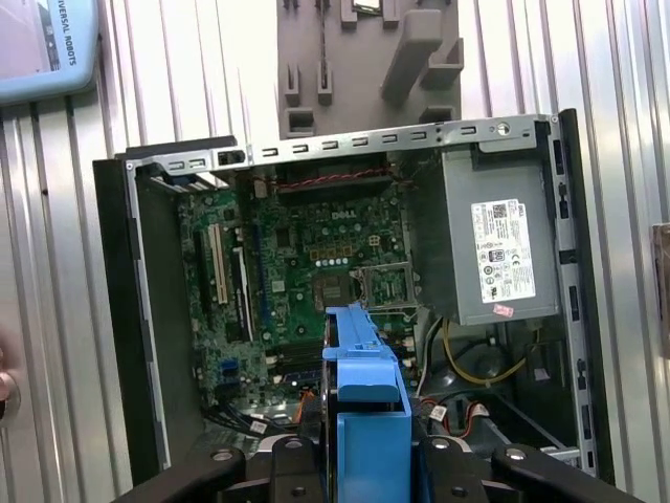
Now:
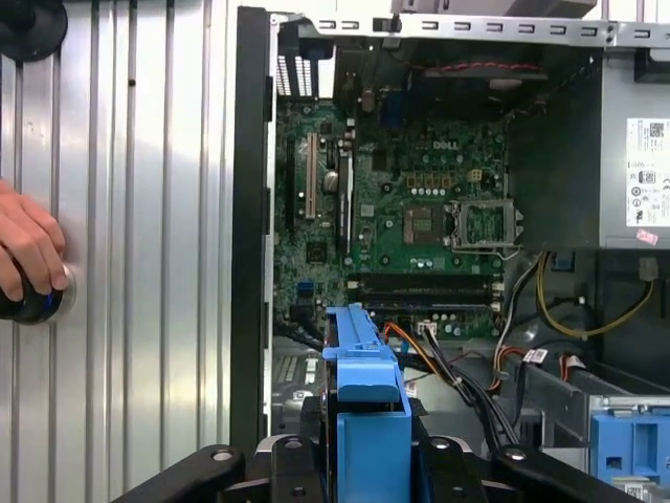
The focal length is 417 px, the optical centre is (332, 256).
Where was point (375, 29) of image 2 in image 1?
[221, 163]
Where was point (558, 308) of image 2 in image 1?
[473, 351]
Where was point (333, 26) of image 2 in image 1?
[182, 166]
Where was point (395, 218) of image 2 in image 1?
[305, 290]
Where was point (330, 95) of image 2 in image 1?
[226, 185]
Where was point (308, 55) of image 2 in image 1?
[173, 181]
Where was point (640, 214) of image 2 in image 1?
[494, 290]
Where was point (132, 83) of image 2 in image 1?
[45, 192]
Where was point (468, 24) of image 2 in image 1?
[305, 146]
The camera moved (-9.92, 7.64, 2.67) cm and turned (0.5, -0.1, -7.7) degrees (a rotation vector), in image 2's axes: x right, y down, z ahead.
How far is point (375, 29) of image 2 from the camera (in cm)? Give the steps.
In image 1: (221, 163)
Lens distortion: small
Without the rotation = (221, 163) rotated by (-0.5, 0.1, 7.7) degrees = (235, 153)
Shift in x = 235 − 375 = -140 px
Pixels from centre = 235 − 332 = -97 px
Depth = (focal length × move right − pixels from centre × move ahead) ÷ shift = (417 × (-9.92) − (-97) × 2.67) ÷ (-140) = (-4136.64 − (-258.99)) ÷ (-140) = -3877.65 ÷ (-140) = 27.7 cm
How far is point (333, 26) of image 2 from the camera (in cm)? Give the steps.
In image 1: (182, 166)
Lens distortion: small
Without the rotation = (182, 166) rotated by (-0.5, 0.1, 7.7) degrees = (196, 151)
Shift in x = 196 − 333 = -137 px
Pixels from centre = 196 − 332 = -136 px
Depth = (focal length × move right − pixels from centre × move ahead) ÷ shift = (417 × (-9.92) − (-136) × 2.67) ÷ (-137) = (-4136.64 − (-363.12)) ÷ (-137) = -3773.52 ÷ (-137) = 27.5 cm
